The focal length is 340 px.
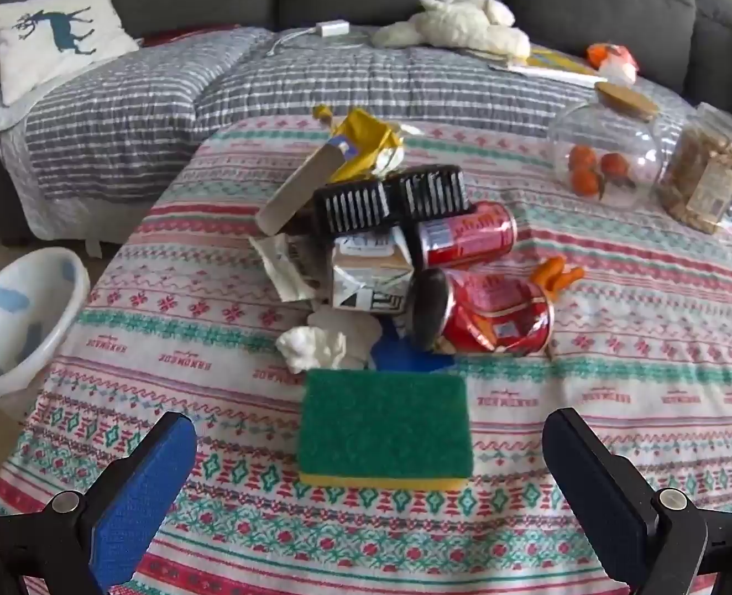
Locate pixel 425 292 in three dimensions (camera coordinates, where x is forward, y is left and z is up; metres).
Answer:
(0.238, -0.037, 0.003)

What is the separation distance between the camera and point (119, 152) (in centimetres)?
54.9

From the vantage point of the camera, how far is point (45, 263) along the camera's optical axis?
1.095 feet

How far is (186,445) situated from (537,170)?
1.393 ft

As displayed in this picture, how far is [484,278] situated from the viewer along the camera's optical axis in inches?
9.58

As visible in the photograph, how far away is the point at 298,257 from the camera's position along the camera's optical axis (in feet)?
0.921

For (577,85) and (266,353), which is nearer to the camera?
(266,353)

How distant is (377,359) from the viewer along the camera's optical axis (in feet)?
0.811

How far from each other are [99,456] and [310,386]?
153 millimetres

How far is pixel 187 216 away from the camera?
0.365 m

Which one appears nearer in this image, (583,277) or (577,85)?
(583,277)

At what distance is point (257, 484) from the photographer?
0.197 metres

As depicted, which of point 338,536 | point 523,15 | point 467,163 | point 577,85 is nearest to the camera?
point 338,536

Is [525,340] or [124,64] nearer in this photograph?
[525,340]

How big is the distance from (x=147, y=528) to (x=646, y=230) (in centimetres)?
45.5

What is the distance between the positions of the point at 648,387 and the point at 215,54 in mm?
832

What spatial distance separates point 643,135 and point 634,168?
39 millimetres

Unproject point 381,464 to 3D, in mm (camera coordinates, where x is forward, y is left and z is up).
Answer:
(182, -8, -84)

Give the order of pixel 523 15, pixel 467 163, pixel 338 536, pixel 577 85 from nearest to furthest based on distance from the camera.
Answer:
1. pixel 338 536
2. pixel 467 163
3. pixel 577 85
4. pixel 523 15

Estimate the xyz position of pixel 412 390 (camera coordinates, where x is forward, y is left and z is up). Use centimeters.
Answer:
(20.9, -2.5, -5.1)

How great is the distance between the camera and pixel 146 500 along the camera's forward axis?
74mm

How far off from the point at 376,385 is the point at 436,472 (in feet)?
0.192

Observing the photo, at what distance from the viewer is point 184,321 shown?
0.275 meters
